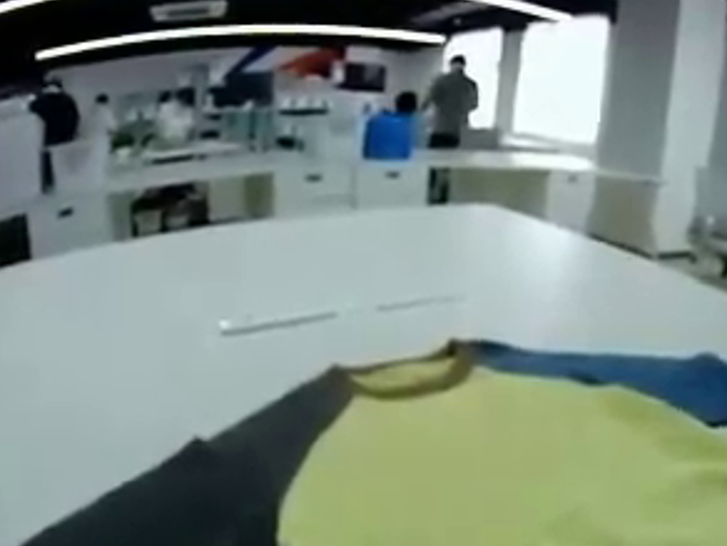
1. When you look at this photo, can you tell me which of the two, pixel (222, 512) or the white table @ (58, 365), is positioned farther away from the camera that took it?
white table @ (58, 365)
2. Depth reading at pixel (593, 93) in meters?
4.75
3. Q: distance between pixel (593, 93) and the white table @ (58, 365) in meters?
5.30
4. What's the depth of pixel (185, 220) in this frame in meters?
4.80
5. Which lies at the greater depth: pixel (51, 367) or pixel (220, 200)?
pixel (220, 200)
